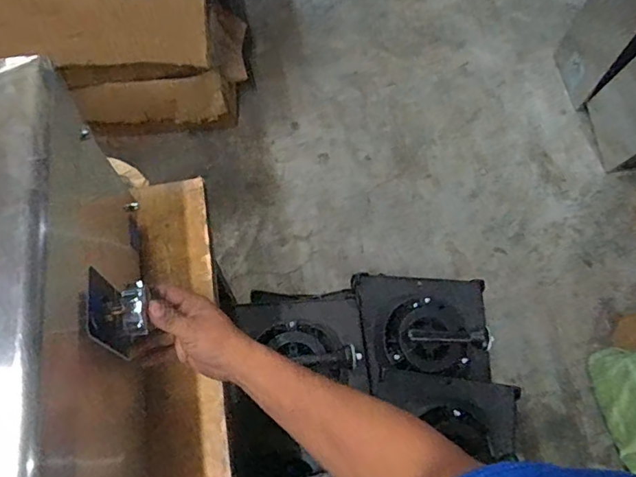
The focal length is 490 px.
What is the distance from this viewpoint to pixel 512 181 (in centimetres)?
161.3

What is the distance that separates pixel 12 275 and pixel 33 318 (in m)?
0.035

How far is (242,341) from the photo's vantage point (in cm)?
52.3

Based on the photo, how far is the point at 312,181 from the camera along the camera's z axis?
1640mm

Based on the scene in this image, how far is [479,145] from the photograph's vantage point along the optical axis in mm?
1697

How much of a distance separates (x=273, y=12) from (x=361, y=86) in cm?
52.7

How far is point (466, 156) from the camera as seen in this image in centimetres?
167.5

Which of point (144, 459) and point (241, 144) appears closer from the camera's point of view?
point (144, 459)

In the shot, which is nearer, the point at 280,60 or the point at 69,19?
the point at 69,19

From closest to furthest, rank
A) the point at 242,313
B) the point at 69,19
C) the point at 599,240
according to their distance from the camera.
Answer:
the point at 242,313 → the point at 69,19 → the point at 599,240

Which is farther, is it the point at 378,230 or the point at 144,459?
the point at 378,230

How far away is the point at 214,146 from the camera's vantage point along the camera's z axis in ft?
5.538

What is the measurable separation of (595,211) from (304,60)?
1139 mm

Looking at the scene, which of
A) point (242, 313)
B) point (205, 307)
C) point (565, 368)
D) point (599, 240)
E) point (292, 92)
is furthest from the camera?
point (292, 92)

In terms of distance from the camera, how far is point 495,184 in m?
1.609

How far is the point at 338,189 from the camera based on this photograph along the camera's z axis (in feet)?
5.337

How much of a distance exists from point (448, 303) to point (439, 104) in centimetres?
89.7

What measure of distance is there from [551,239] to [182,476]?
4.520 ft

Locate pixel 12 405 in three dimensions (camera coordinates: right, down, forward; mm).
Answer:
(-199, 109, 316)

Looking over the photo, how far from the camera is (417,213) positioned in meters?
1.576

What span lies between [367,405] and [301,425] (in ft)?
0.231

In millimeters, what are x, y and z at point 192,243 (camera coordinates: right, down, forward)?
(-172, 8, 670)

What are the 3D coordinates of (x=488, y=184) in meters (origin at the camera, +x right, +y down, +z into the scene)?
(0.565, -0.177, 1.612)
